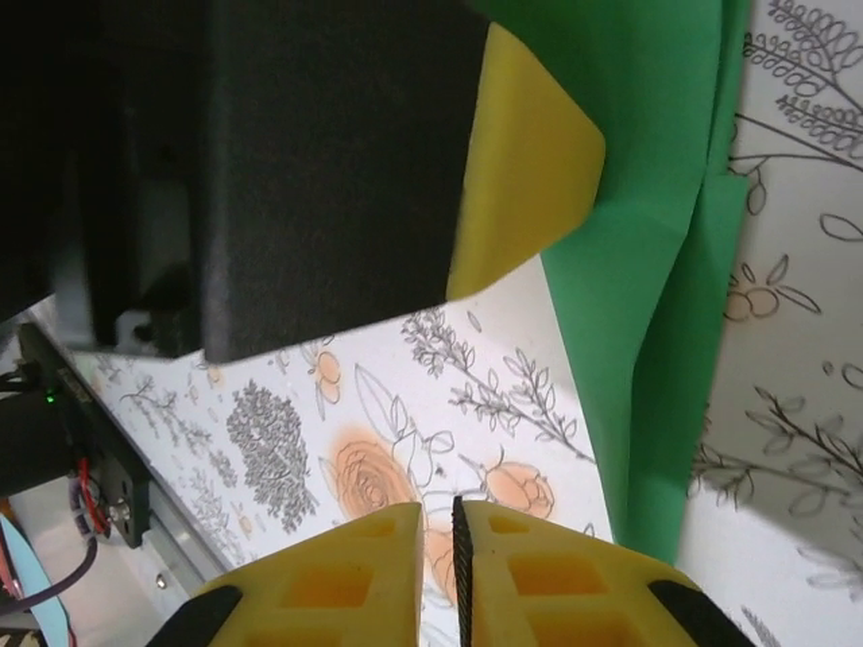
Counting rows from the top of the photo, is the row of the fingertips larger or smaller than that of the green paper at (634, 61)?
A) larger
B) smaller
A
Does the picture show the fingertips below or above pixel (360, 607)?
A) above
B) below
A
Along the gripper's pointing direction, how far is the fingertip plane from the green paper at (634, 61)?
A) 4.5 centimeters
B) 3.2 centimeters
B
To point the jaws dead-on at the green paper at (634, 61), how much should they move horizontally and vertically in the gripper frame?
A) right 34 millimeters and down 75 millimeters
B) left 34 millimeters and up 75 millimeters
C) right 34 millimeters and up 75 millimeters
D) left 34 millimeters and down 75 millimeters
C
